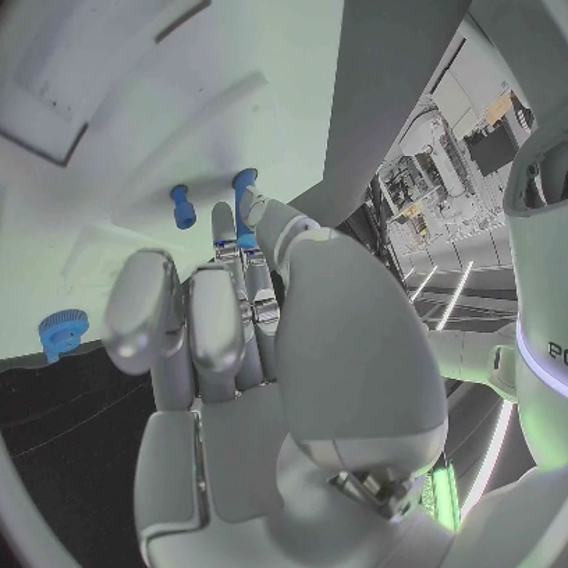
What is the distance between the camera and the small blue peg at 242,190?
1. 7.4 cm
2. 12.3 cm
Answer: 2
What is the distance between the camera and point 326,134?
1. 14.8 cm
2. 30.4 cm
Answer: 1
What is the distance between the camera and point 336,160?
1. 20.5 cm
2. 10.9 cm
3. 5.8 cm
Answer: 1
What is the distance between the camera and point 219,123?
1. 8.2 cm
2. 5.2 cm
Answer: 1
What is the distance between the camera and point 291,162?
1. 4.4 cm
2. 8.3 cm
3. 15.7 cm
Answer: 3
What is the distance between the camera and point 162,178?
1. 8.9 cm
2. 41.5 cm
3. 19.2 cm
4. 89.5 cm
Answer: 1
